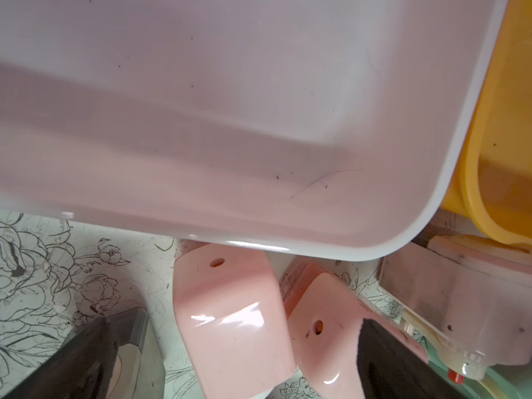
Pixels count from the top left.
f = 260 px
How far to the left or right of where the gripper is pointing is the pale pink pencil sharpener at (227, 298)? No need to be exact. 5 mm left
Is the white tray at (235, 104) less than 300 mm from where the fingers end? Answer yes or no. yes
The pale pink pencil sharpener at (227, 298) — how far ahead of the fingertips along the approach axis? No need to be exact. approx. 24 mm
